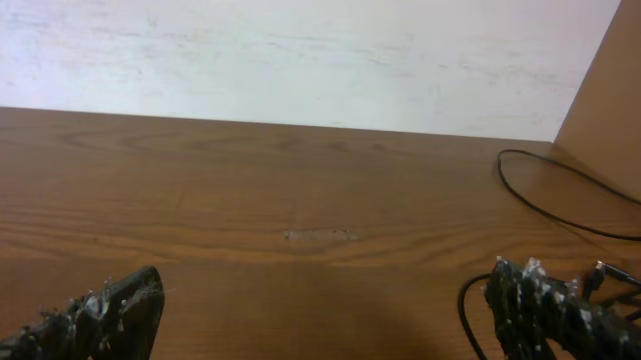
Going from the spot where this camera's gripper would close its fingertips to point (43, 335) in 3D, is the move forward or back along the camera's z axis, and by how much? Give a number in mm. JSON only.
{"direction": "back", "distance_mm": 35}

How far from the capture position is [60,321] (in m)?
0.064

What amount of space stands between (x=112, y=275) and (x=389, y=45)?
515 millimetres

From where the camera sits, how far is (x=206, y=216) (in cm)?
37.5

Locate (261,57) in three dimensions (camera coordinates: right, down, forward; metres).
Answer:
(-0.095, -0.207, 0.555)

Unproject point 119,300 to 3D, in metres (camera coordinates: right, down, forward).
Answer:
(-0.046, 0.028, 0.075)

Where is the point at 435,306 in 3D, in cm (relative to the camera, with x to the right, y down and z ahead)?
(10.8, 11.8, 29.7)

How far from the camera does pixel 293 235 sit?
360 millimetres

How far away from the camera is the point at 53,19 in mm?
509

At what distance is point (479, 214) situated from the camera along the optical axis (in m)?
0.426

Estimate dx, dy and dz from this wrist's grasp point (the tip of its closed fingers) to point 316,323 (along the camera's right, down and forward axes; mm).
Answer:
(0, 87, 177)

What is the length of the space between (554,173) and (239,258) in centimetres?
54.0

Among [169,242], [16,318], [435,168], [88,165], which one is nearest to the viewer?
[16,318]

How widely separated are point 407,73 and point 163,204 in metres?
0.453

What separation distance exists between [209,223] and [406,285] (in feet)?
0.721

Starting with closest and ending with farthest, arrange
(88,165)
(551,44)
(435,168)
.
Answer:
(88,165) < (435,168) < (551,44)

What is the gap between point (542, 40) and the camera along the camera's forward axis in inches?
22.20

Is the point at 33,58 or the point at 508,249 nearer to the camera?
the point at 508,249

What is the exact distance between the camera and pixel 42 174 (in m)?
0.413

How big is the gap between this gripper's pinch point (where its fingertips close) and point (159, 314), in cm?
4.6

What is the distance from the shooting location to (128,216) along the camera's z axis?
1.185ft

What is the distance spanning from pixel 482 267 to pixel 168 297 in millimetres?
311

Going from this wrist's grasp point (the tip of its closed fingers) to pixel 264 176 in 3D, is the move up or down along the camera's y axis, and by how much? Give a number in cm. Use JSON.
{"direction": "up", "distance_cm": 3.7}

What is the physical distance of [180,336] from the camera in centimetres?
25.1

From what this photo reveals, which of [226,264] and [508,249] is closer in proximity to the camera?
[226,264]

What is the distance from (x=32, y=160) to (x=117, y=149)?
0.101 metres

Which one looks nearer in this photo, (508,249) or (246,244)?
(246,244)
